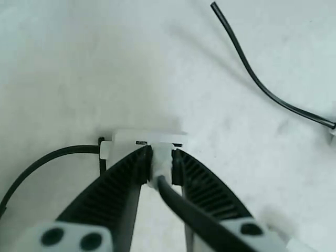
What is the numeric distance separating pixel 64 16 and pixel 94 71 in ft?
0.159

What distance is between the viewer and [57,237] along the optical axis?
7.2 centimetres

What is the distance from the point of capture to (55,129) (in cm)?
17.2

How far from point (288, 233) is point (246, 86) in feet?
0.355

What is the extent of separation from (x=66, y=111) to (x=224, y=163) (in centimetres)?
12.2

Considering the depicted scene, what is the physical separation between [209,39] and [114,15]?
0.073m

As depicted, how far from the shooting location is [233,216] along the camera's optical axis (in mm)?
85

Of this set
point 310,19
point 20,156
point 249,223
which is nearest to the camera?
point 249,223

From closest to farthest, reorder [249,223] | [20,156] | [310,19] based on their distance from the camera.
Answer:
[249,223]
[20,156]
[310,19]

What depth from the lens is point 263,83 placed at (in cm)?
18.4

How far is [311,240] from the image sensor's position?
0.180 meters

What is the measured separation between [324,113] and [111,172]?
0.171m

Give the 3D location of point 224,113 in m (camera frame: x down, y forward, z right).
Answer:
(-0.007, 0.180, 0.044)

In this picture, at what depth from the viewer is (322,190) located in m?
0.183

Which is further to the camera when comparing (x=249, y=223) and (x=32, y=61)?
(x=32, y=61)

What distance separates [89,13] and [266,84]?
0.145m

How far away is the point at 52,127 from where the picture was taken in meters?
0.172

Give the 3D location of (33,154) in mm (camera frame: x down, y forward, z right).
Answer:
(22, 168, -92)

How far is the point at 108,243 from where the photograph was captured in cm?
7.1

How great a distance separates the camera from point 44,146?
0.557 feet

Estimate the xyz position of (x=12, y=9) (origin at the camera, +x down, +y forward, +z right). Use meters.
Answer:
(-0.086, 0.180, -0.115)

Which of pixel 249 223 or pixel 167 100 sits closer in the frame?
pixel 249 223
